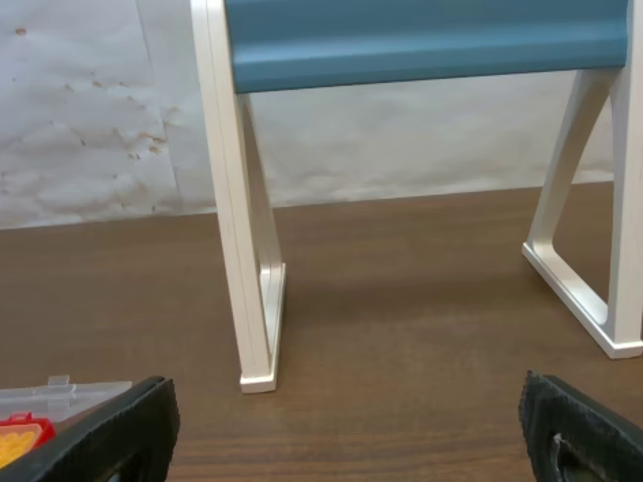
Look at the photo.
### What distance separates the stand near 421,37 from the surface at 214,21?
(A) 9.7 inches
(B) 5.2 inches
B

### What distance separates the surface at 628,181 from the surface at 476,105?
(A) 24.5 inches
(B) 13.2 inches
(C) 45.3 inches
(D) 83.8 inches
B

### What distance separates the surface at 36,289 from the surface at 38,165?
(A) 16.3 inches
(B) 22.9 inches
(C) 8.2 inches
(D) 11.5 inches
C

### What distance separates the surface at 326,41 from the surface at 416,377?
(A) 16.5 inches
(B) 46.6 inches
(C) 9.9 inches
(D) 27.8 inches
C

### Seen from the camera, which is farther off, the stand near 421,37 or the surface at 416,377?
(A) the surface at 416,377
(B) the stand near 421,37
A

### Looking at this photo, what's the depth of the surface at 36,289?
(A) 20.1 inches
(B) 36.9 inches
A

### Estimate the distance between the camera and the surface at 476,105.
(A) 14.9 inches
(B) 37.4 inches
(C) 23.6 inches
C

